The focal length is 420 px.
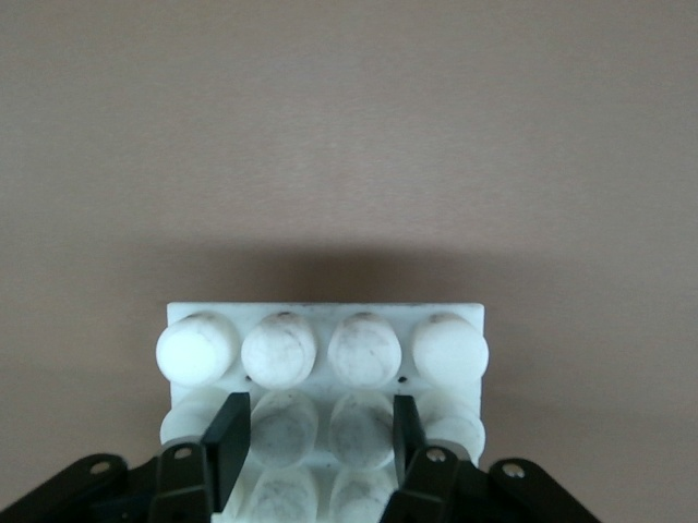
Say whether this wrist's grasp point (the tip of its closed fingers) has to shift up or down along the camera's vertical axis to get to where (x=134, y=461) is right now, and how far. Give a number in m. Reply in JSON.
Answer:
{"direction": "down", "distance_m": 0.026}

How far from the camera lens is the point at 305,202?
0.17 meters

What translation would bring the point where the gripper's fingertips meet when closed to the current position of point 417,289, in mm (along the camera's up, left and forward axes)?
(49, -37, 8)

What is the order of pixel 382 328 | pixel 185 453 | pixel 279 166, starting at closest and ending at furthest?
pixel 185 453 → pixel 382 328 → pixel 279 166

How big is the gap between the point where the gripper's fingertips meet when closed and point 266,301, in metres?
0.05

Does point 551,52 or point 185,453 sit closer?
point 185,453

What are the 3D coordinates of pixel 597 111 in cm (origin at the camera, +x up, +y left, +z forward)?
(6.0, -9.7, 16.5)

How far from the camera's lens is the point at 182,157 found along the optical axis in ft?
0.56

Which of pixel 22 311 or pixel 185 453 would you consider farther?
pixel 22 311

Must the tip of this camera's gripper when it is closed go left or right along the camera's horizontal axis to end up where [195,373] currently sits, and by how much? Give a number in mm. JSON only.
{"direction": "left", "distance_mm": 44}

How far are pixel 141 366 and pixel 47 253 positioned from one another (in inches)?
2.39

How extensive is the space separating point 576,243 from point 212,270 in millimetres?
148

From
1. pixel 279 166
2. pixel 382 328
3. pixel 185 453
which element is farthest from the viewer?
pixel 279 166

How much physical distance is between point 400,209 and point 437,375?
6.6 cm

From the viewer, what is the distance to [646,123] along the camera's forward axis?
0.541ft

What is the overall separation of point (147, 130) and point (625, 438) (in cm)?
23.5

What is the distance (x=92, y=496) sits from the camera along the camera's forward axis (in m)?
0.10

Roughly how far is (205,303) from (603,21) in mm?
187

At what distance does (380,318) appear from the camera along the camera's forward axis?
0.499 ft

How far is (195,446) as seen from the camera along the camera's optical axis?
4.71 inches

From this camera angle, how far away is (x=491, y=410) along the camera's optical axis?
0.577 feet

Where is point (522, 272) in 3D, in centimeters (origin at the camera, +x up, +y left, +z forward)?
(-0.4, -6.9, 17.1)

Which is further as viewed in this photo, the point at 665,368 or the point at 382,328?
the point at 665,368

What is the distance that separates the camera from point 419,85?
0.17 meters

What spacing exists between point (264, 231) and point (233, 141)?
0.125ft

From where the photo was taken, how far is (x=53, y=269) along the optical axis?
17.4 centimetres

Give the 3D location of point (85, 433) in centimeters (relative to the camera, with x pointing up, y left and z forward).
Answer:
(-7.3, 11.4, 18.0)
